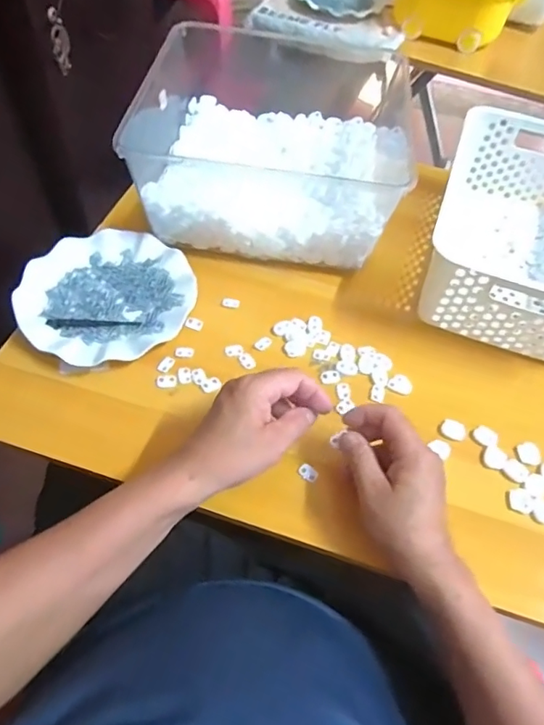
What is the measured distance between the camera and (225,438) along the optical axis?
0.377 m

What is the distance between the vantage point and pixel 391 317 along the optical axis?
0.591 m

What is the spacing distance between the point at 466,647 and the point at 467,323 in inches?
12.49

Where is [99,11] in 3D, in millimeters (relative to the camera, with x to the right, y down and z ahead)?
(-281, -570, 831)

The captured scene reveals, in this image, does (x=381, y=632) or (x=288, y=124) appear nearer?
(x=381, y=632)

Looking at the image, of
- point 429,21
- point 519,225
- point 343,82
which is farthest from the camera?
point 343,82

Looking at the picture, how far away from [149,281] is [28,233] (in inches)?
16.52

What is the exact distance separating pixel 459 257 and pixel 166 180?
378 millimetres

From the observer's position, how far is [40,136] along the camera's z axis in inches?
32.75

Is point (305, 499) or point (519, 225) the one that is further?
point (519, 225)

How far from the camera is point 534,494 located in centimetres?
46.4

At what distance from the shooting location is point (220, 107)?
72.5cm

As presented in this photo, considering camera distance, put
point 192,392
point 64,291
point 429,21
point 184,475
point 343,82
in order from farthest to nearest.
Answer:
point 343,82 → point 429,21 → point 64,291 → point 192,392 → point 184,475

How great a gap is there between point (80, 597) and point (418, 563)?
0.784ft

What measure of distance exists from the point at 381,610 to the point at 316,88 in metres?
1.137

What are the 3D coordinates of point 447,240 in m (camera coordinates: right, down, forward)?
(0.230, -0.160, 0.669)

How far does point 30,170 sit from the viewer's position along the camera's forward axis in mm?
839

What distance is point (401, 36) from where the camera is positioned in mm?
988

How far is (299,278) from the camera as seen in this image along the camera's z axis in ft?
1.997

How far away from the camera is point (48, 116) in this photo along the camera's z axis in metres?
0.824

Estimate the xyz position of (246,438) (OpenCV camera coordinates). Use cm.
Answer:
(-1.9, 5.6, 37.9)

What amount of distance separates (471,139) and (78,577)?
0.675 metres

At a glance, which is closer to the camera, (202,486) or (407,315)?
(202,486)
